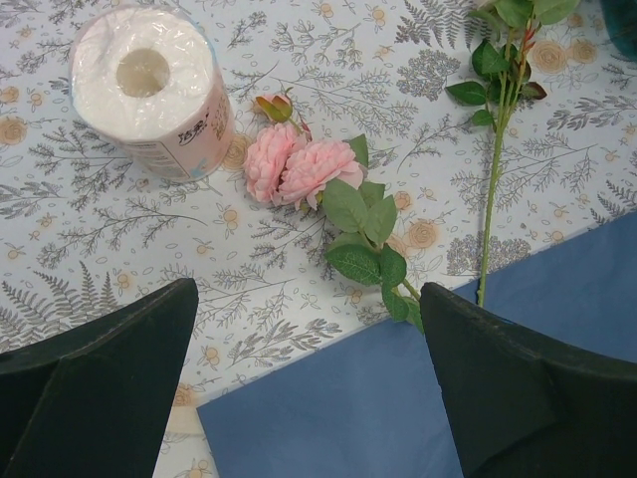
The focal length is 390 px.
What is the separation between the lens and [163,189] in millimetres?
382

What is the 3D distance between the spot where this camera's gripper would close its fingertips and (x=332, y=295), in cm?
22.8

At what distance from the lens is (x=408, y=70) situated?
41.4 cm

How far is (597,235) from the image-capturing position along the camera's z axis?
1.288 feet

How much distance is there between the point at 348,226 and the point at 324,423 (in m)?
0.180

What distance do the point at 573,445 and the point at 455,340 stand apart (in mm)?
49

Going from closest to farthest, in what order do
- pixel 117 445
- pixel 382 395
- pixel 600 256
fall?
pixel 117 445
pixel 382 395
pixel 600 256

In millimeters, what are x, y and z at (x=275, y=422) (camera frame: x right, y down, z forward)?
(-32, 161, 348)

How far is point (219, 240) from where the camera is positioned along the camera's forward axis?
37.7 cm

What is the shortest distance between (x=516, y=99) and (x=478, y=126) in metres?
0.050

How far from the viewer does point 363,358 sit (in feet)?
1.192

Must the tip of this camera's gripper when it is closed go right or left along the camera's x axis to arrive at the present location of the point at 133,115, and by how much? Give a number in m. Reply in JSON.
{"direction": "left", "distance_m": 0.127}

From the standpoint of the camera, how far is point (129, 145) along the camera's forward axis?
290 mm

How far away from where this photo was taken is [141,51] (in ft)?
0.952

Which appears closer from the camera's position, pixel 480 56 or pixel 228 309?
pixel 228 309

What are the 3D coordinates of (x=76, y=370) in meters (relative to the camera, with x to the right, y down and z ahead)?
(-0.045, 0.024, 0.073)

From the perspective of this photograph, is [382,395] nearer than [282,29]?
Yes

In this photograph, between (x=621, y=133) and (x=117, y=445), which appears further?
(x=621, y=133)

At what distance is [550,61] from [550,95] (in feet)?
0.132

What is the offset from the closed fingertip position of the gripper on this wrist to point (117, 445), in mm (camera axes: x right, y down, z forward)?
(-44, 29, -59)

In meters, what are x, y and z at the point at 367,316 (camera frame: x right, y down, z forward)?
(0.055, 0.070, 0.373)

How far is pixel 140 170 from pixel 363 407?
1.021 ft

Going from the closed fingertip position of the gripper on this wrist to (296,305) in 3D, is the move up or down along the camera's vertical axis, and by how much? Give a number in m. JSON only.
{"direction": "down", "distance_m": 0.041}

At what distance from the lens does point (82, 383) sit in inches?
2.97

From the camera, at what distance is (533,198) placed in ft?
1.311

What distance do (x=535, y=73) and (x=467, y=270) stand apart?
23.4 cm

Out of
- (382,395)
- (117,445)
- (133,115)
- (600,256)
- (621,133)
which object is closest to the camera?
(117,445)
